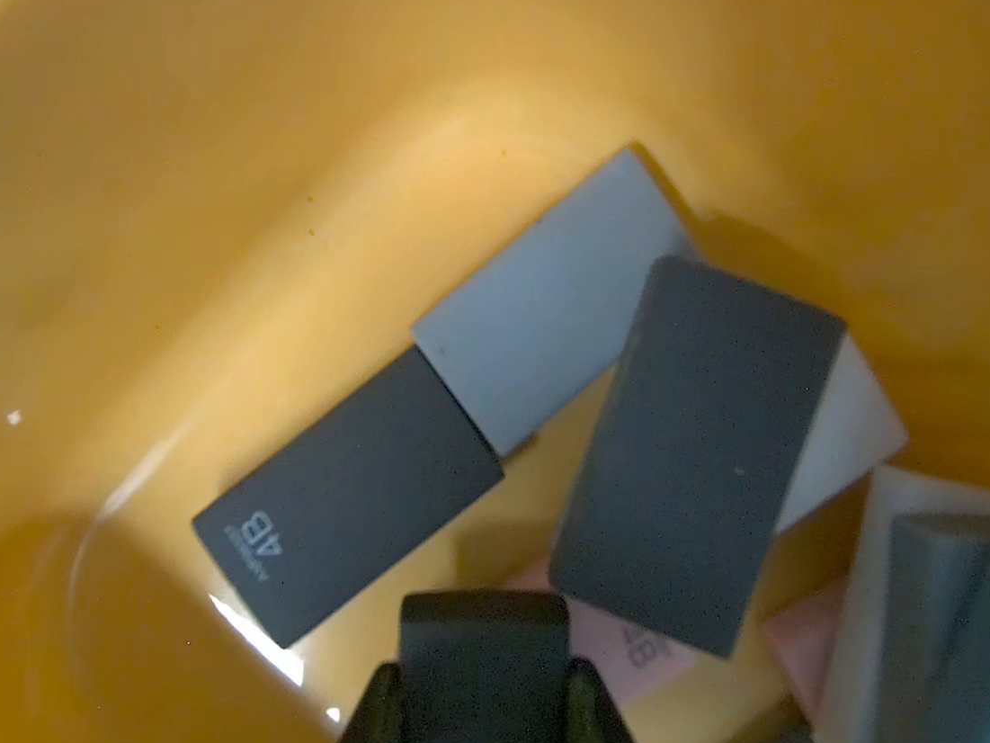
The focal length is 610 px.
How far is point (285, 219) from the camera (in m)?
0.095
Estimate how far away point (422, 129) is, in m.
0.098
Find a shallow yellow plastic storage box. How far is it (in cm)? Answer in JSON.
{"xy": [24, 355], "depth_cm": 6.9}
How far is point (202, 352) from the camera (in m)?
0.099
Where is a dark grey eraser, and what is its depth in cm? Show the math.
Pixel: (330, 513)
Edge pixels: (234, 588), (461, 409)
Size in the image = sqrt((461 - 234)^2 + (588 - 409)^2) = 289 px
True size ≈ 4.4 cm
Depth = focal length * true size / size in the image = 610 * 4.4 / 289 = 9.3 cm
